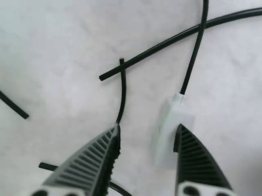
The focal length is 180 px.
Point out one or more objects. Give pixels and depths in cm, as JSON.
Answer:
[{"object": "white plug", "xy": [170, 127], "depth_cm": 15.1}]

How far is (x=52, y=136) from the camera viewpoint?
0.168 metres

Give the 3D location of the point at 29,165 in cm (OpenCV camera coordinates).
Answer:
(-9.9, 6.5, 17.9)

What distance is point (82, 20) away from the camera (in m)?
0.134

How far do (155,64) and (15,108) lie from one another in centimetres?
12.1

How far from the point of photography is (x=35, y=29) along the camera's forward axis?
0.138m

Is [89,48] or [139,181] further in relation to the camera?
[139,181]

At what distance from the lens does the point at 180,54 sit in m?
0.139

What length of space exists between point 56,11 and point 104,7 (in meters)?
0.035

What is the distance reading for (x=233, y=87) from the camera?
145 mm

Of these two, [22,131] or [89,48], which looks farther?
[22,131]

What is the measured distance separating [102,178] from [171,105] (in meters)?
0.083

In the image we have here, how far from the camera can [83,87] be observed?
15.1 centimetres

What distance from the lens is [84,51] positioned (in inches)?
5.58

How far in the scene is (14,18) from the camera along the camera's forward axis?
0.447 ft

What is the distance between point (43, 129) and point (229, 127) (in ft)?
0.528

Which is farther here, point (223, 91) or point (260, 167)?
point (260, 167)

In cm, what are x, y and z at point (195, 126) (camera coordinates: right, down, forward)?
(5.5, 2.4, 15.8)
